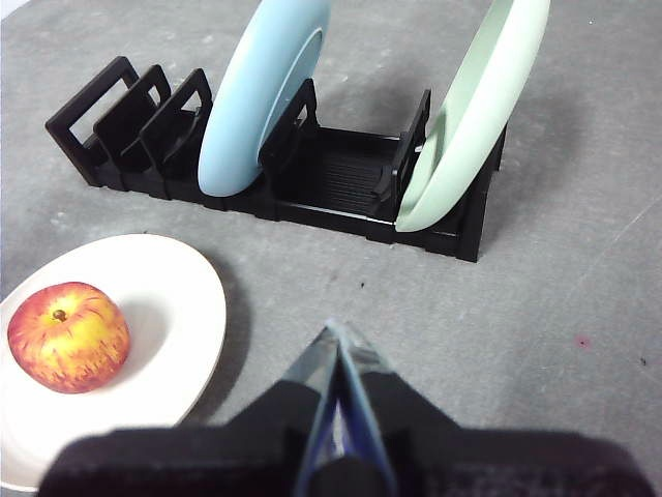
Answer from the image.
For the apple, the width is 78 mm.
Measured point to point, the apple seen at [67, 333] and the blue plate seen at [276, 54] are 223 mm apart.
